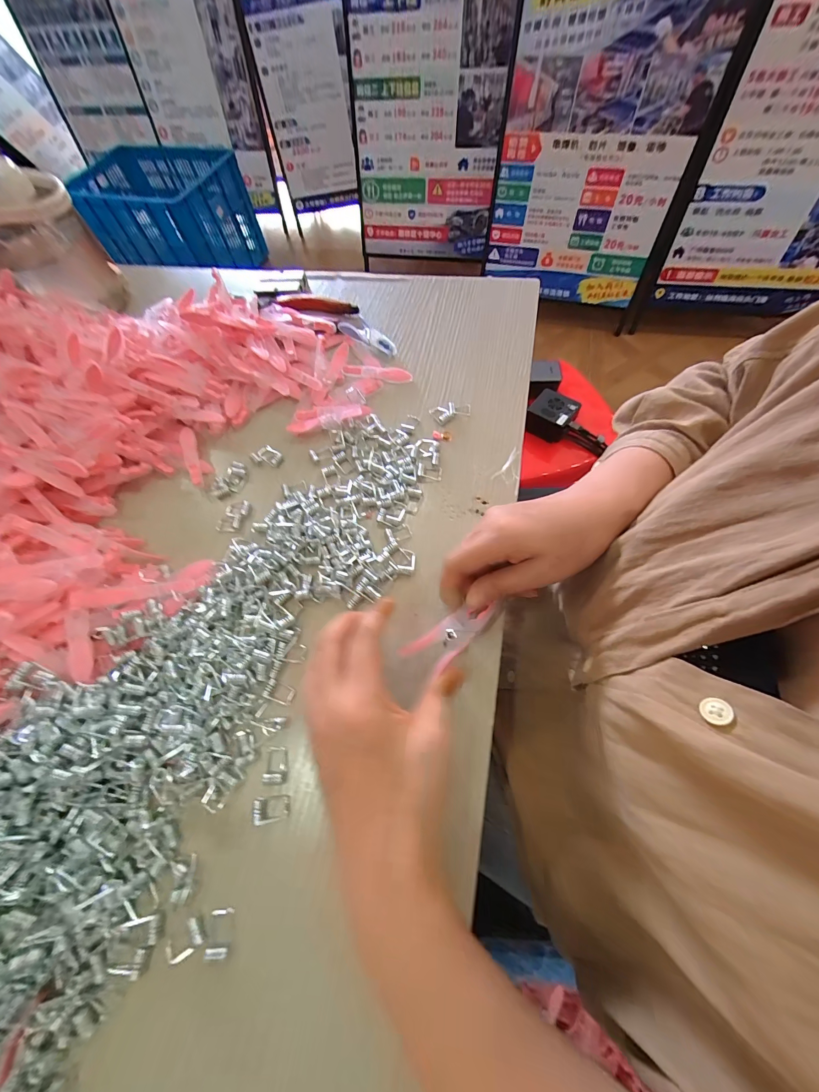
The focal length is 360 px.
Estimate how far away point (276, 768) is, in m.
0.25
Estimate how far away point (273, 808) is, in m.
0.24
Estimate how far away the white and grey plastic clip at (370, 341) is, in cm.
41.4
